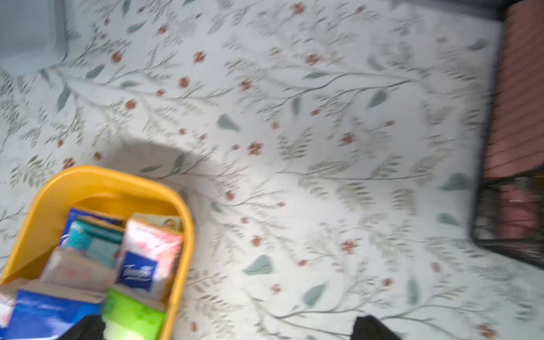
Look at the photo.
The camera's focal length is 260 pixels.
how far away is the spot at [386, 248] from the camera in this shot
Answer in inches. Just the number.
12
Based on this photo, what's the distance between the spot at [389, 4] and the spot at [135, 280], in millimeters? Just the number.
445
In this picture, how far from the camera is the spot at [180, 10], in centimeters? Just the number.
37
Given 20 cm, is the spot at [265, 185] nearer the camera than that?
No
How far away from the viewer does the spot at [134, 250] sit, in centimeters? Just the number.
22
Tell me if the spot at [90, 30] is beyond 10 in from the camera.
Yes
